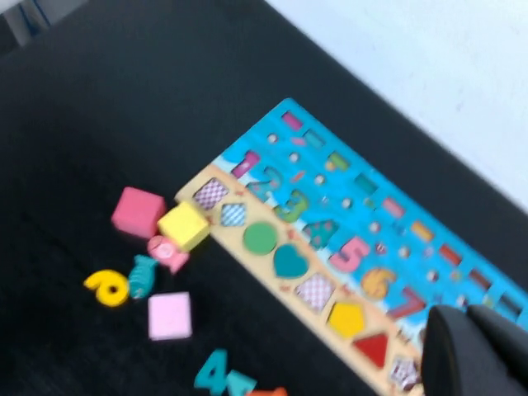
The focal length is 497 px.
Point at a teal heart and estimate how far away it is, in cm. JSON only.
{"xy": [291, 261], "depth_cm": 50.0}
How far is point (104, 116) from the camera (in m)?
0.530
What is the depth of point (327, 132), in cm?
55.0
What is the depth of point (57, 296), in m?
0.464
